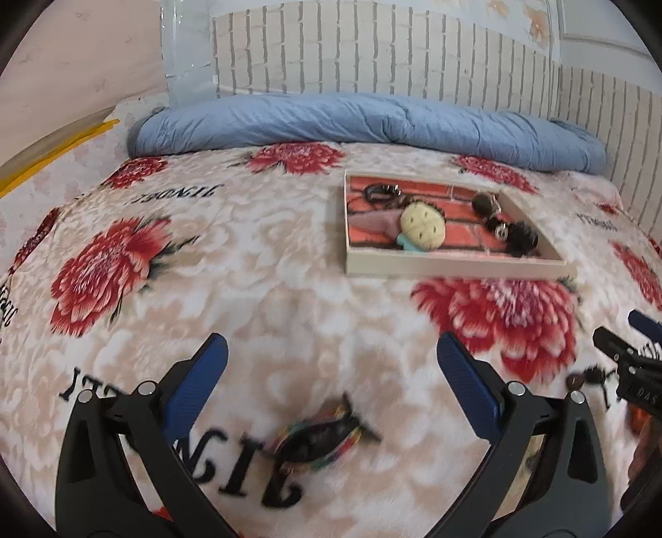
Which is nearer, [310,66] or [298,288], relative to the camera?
[298,288]

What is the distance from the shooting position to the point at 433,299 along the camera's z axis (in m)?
0.252

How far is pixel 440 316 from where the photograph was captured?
23.6 cm

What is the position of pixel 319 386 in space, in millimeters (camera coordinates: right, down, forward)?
(-9, 96, 184)

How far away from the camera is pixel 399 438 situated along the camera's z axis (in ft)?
0.493

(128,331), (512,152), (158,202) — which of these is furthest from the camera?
(512,152)

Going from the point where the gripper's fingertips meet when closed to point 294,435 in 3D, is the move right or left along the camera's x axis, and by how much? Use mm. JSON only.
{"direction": "left", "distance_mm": 23}

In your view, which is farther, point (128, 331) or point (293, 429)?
point (128, 331)

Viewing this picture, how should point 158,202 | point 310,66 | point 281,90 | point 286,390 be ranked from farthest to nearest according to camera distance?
point 281,90 → point 310,66 → point 158,202 → point 286,390

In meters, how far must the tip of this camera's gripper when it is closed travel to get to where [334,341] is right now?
0.092

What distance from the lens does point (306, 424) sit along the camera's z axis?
145 mm

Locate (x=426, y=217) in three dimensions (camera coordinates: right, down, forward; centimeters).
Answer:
(11.7, -5.7, 29.5)

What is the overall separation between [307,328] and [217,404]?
105 millimetres

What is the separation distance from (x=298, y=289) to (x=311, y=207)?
0.174 metres

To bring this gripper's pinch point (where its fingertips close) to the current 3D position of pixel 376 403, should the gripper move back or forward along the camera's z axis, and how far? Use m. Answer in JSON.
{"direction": "forward", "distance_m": 0.043}

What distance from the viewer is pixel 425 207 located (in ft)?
0.992

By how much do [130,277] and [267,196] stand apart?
10.38 inches

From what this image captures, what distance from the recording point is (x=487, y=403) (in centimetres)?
6.2

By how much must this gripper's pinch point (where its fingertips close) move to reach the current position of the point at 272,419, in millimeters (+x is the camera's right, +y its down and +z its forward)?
(-43, 81, 31)

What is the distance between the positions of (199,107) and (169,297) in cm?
80.3

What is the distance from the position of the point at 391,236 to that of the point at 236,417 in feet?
0.879

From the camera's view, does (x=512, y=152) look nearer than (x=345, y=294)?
No

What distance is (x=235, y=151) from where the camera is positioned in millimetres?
680

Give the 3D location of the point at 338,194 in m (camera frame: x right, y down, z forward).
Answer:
(0.013, -0.120, 0.433)

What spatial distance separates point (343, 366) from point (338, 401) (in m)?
0.032

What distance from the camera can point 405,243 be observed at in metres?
0.295

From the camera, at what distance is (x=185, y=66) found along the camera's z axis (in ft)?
2.624
